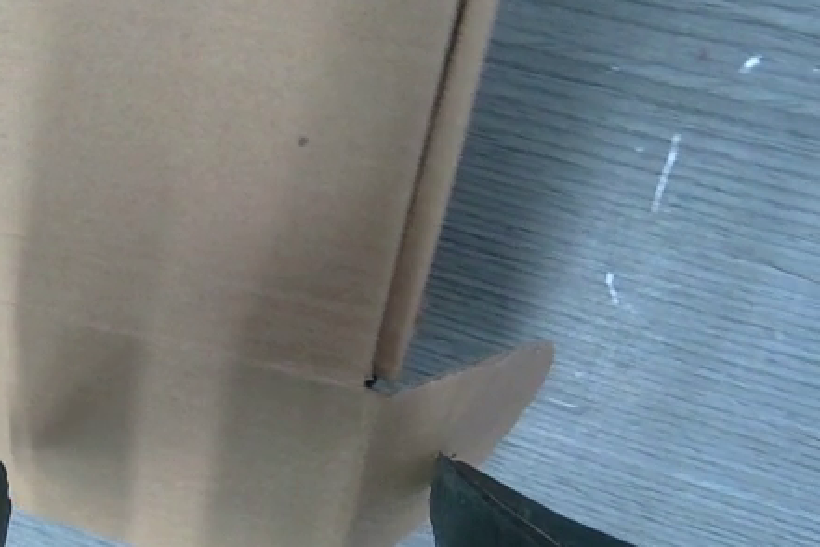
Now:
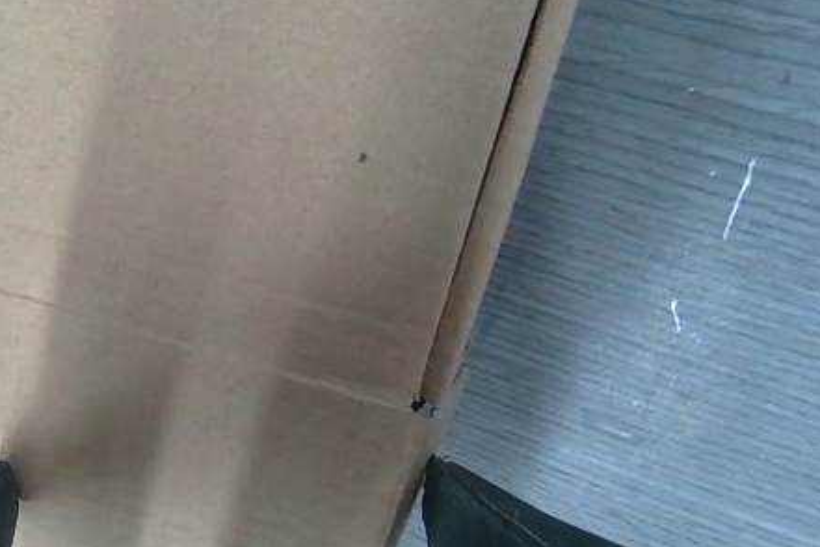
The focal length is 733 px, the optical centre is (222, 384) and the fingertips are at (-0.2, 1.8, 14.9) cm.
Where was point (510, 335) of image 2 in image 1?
[455, 315]
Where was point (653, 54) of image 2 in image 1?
[578, 35]
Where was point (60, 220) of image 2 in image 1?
[7, 217]
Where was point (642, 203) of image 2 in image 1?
[575, 181]
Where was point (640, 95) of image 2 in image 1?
[568, 76]
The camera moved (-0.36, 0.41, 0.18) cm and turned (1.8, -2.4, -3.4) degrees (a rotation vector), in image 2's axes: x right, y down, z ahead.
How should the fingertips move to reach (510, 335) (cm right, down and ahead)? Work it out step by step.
Same point in image 1: (455, 315)
Lens distortion: small
Without the rotation = (455, 315) rotated by (-1.8, 2.4, 3.4) degrees = (492, 352)
Shift in x = 492 - 510 = -18 px
Pixels from centre = 492 - 222 = 270 px
Depth = (focal length · move right - pixels from centre · move ahead) / shift = (733 · (-0.36) - 270 · 0.18) / (-18) = (-263.88 - 48.6) / (-18) = -312.48 / (-18) = 17.4 cm
Right of the camera = (x - centre x) · depth / focal length = (510 - 222) · 17.4 / 733 = 6.8 cm
Down from the camera = (y - centre y) · depth / focal length = (335 - 384) · 17.4 / 733 = -1.2 cm
From the fingertips = (right, down, depth) - fingertips = (6.8, -1.2, 17.4) - (-0.2, 1.8, 14.9) = (7.0, -3.0, 2.5) cm
Between the fingers? no
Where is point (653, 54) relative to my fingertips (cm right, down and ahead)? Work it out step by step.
Same point in image 1: (578, 35)
Lens distortion: small
Without the rotation = (578, 35) rotated by (-1.8, 2.4, 3.4) degrees = (631, 78)
Shift in y = 78 - 54 = 24 px
Pixels from centre = 78 - 384 = -306 px
Depth = (focal length · move down - pixels from centre · move ahead) / shift = (733 · 0.41 - (-306) · 0.18) / 24 = (300.53 - (-55.08)) / 24 = 355.61 / 24 = 14.8 cm
Right of the camera = (x - centre x) · depth / focal length = (653 - 222) · 14.8 / 733 = 8.7 cm
Down from the camera = (y - centre y) · depth / focal length = (54 - 384) · 14.8 / 733 = -6.7 cm
From the fingertips = (right, down, depth) - fingertips = (8.7, -6.7, 14.8) - (-0.2, 1.8, 14.9) = (8.9, -8.5, -0.1) cm
Between the fingers? no
